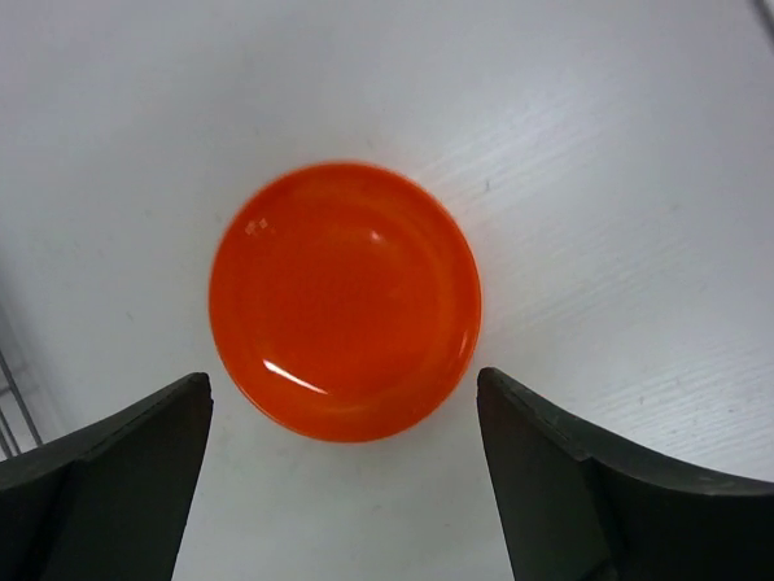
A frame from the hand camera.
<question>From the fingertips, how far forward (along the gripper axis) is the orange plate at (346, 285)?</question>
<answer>The forward distance from the fingertips along the tool axis to the orange plate at (346, 285) is 108 millimeters.</answer>
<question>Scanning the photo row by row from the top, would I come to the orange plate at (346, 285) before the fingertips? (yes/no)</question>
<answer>Yes.</answer>
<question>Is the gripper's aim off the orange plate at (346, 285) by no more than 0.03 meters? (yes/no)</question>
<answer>no</answer>
